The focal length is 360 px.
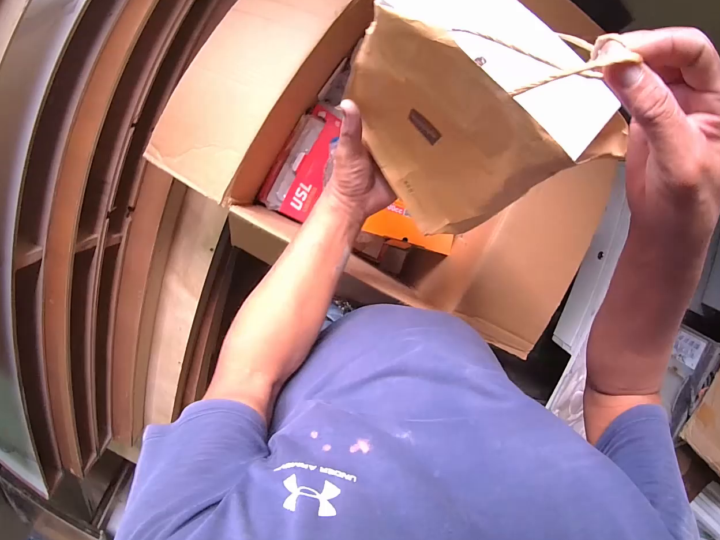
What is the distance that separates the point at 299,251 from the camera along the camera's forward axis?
1.270ft

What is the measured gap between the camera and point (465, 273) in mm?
577

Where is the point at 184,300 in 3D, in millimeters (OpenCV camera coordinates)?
(-433, 75, 798)

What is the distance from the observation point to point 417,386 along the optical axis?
0.314 m

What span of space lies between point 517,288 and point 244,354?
1.441 ft

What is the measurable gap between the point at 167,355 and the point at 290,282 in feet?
2.141

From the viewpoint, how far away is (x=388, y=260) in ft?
2.641

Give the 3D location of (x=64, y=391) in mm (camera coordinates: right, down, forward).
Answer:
(-578, 236, 478)

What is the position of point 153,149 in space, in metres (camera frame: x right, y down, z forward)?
(-0.332, -0.189, 0.475)

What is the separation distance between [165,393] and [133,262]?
391mm

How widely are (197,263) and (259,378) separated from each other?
1.755 feet

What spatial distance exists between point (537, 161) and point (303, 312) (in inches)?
11.10

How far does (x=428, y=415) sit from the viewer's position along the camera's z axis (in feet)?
0.933

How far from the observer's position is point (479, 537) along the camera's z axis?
6.36 inches

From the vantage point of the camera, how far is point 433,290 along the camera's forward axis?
2.066 ft

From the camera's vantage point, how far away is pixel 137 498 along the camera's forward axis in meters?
0.184

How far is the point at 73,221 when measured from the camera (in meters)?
0.430
